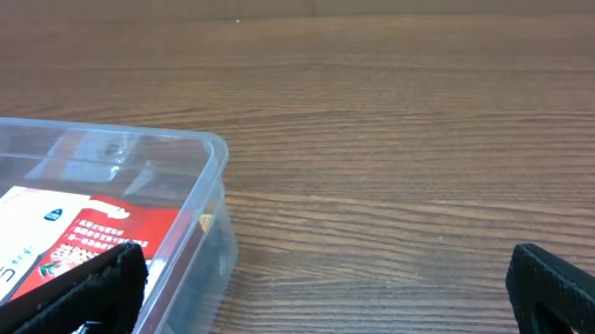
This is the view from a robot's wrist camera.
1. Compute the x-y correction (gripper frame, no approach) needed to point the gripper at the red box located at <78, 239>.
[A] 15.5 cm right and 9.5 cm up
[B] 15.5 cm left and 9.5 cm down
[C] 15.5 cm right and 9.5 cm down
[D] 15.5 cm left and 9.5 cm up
B
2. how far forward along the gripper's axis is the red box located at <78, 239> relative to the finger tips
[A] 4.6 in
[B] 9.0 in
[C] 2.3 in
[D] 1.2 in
A
